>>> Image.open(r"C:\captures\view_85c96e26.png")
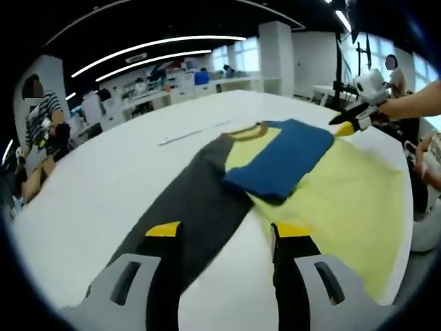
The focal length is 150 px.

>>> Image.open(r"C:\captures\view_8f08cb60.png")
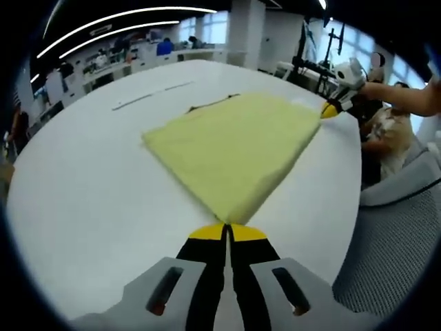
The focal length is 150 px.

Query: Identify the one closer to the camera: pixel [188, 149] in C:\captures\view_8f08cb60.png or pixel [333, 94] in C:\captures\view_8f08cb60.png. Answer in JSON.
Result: {"answer": "pixel [188, 149] in C:\\captures\\view_8f08cb60.png"}
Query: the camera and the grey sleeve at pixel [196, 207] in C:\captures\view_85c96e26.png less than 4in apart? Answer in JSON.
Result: {"answer": false}
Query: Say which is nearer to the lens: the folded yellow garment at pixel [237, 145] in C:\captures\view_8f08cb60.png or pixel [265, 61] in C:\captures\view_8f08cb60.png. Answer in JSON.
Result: {"answer": "folded yellow garment at pixel [237, 145] in C:\\captures\\view_8f08cb60.png"}
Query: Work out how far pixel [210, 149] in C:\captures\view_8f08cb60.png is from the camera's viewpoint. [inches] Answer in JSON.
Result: {"answer_in": 8.3}
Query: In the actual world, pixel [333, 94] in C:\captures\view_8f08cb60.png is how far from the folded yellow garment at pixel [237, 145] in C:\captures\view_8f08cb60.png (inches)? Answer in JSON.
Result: {"answer_in": 13.3}
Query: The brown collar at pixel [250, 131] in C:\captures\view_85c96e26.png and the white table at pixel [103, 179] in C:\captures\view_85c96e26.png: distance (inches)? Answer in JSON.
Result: {"answer_in": 16.1}
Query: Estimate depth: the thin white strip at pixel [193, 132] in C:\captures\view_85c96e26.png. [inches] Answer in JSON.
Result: {"answer_in": 16.6}
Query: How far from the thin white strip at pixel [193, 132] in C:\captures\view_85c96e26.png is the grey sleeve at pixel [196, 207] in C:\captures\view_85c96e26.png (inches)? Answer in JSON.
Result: {"answer_in": 11.1}
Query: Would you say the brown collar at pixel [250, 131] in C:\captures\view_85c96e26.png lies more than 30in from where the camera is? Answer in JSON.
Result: {"answer": false}
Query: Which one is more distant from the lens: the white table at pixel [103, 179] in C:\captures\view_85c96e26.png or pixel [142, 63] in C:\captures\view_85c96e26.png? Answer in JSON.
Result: {"answer": "pixel [142, 63] in C:\\captures\\view_85c96e26.png"}
